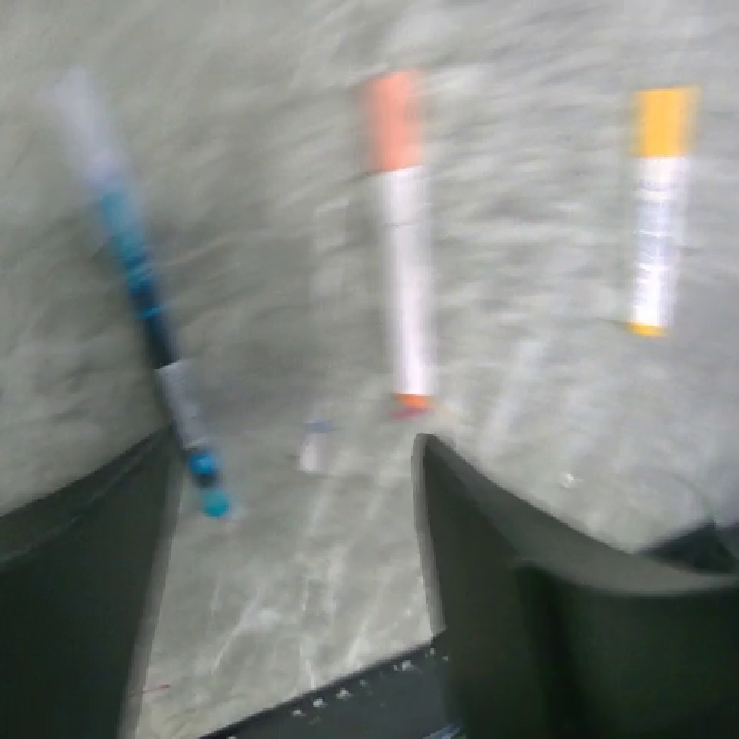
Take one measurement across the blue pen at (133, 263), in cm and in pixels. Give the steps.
Real size ≈ 14.8 cm
Opposite edges: (68, 74), (221, 516)
Size in pixels = √((221 - 68)² + (516 - 74)²) = 468 px
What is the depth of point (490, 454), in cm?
29.5
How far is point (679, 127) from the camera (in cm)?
30.8
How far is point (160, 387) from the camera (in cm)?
19.5
